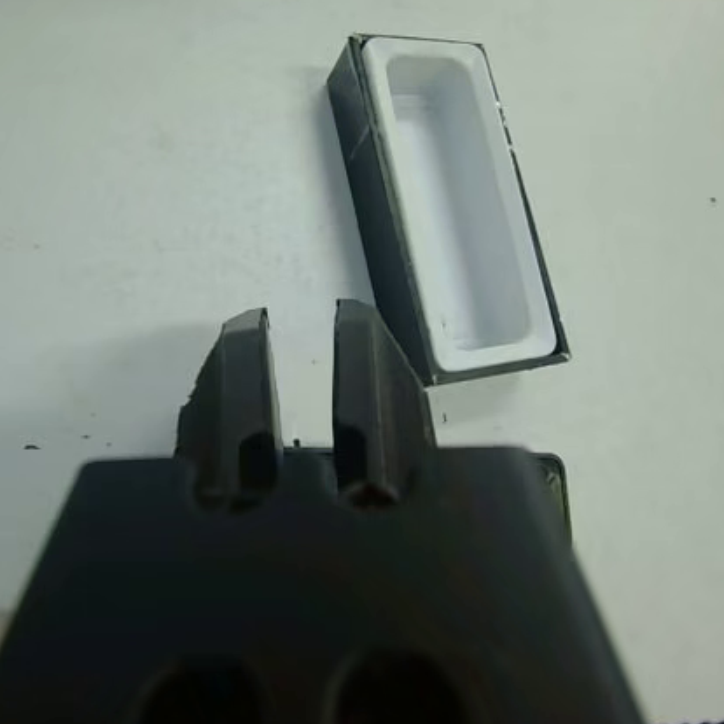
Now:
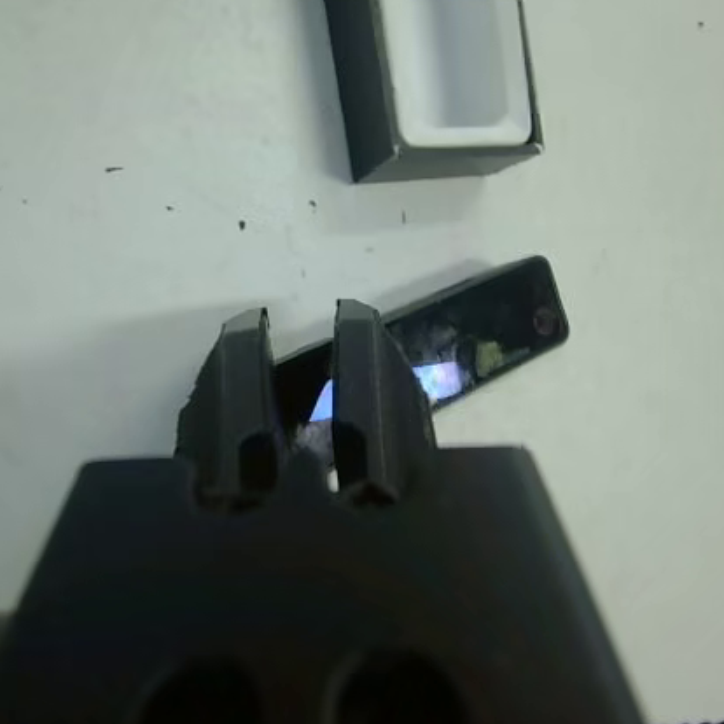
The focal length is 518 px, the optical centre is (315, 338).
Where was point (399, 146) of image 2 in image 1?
[436, 374]
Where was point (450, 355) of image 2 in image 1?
hidden
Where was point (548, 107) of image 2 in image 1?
[572, 299]
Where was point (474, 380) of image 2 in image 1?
hidden
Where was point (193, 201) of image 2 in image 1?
hidden
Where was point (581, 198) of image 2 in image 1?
[614, 380]
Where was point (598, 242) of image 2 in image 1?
[637, 421]
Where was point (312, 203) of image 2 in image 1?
hidden
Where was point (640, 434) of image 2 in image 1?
[706, 618]
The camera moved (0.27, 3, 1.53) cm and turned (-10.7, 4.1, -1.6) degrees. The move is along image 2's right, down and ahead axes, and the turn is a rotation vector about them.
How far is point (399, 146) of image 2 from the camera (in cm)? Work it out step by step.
Same point in image 1: (436, 374)
Lens distortion: small
With the camera's turn undone = (436, 374) rotated by (10.7, -4.1, 1.6) degrees = (398, 280)
Disparity in y = 280 - 146 = 134 px
Pixels from centre = 280 - 338 = -58 px
Depth = (focal length * move down - pixels from centre * move ahead) / disparity = (518 * 3 - (-58) * 1.53) / 134 = (1554 - (-88.74)) / 134 = 1642.74 / 134 = 12.3 cm
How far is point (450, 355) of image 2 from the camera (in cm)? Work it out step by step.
Same point in image 1: hidden, so can't triangulate
Depth ~ 13.9 cm
